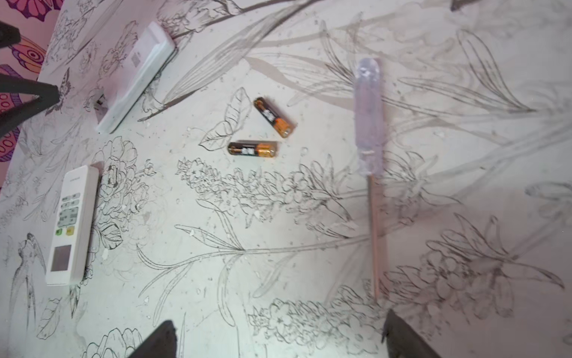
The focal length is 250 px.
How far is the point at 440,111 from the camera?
0.157m

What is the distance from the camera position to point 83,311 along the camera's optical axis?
0.267 m

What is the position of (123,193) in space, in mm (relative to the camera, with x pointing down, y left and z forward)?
(16, 186, 286)

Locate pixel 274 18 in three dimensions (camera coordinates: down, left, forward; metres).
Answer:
(-0.139, 0.011, 0.242)

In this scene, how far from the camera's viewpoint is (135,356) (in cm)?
7.2

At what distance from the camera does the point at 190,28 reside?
0.304 metres

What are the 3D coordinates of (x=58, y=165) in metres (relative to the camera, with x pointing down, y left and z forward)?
(-0.019, 0.347, 0.379)

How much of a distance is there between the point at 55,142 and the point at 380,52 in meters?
0.492

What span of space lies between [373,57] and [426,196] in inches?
3.94

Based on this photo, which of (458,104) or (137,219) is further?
(137,219)

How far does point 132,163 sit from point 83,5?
0.411m

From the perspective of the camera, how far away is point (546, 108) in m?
0.135

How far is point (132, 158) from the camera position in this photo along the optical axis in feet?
0.963

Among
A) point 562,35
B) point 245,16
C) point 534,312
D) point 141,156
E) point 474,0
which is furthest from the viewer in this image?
point 141,156

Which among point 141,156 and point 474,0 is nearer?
point 474,0

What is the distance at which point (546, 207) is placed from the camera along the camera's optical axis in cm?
12.5

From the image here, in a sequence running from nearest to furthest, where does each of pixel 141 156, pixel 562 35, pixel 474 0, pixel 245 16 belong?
pixel 562 35 < pixel 474 0 < pixel 245 16 < pixel 141 156

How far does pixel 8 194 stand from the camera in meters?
0.445

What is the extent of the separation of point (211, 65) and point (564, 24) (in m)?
0.262

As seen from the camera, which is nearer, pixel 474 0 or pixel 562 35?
pixel 562 35

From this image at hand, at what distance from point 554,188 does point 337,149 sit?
11.1 cm

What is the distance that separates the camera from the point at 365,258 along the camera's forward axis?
0.155 metres

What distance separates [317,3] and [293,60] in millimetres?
51
